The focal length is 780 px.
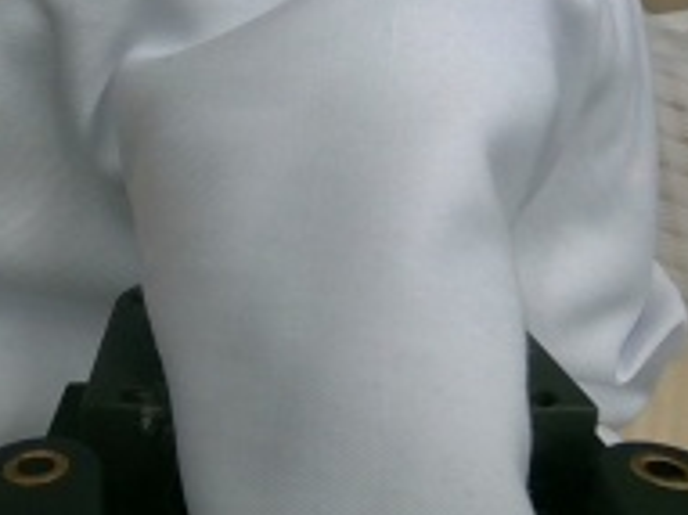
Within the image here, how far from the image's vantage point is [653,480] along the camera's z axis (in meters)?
0.070

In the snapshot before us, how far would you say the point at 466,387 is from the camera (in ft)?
0.209

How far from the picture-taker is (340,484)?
6.1 centimetres

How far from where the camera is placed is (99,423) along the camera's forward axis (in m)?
0.071

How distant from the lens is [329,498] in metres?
0.061

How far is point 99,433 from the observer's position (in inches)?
2.81

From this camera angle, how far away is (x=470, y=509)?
0.197ft

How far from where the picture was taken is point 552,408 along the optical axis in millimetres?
76

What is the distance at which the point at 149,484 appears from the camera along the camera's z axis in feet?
0.244
